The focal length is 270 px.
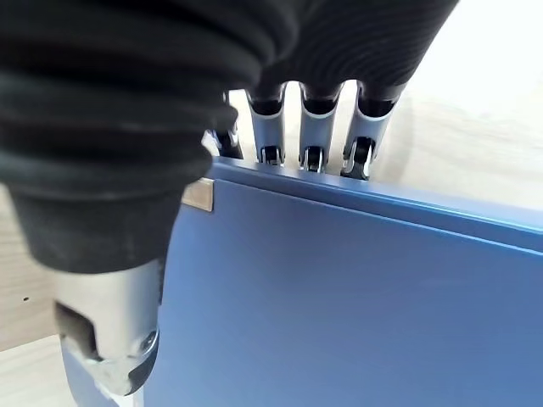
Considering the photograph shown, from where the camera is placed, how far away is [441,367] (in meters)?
0.110

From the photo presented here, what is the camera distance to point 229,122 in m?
0.072

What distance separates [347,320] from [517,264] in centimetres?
6.0

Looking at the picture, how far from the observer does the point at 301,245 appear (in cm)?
11.6

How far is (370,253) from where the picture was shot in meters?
0.103

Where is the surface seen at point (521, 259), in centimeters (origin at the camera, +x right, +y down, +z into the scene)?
(8.1, 1.3, 8.1)

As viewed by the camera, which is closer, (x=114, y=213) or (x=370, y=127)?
(x=114, y=213)

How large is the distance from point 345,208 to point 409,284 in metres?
0.036

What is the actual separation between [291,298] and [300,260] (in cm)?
2.0

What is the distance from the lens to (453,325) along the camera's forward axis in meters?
0.094

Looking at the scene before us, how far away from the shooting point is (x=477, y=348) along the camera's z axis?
0.312 ft

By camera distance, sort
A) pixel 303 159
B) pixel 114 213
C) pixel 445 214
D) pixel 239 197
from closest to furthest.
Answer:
pixel 114 213 < pixel 445 214 < pixel 239 197 < pixel 303 159

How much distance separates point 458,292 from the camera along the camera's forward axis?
91 mm

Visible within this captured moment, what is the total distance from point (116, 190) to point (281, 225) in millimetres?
73

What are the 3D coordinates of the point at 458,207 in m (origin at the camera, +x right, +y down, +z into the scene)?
(0.067, -0.003, 0.089)

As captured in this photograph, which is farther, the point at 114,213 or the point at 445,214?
the point at 445,214

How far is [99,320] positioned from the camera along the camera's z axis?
0.078 m

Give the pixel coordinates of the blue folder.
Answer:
(355, 297)
